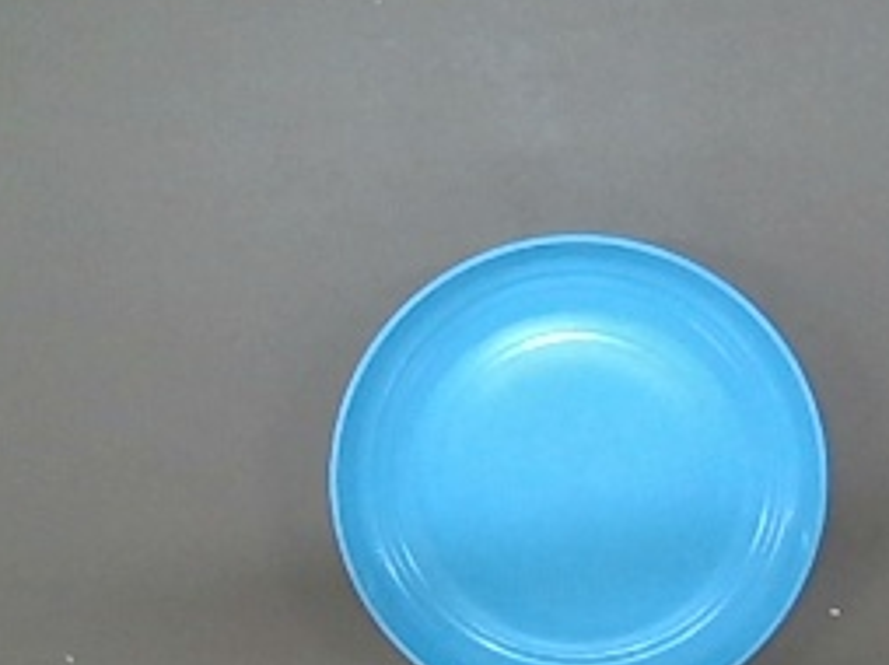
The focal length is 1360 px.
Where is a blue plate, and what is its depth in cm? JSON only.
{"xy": [579, 435], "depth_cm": 55.9}
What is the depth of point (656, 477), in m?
0.560
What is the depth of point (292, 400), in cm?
56.4
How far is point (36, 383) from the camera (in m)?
0.565
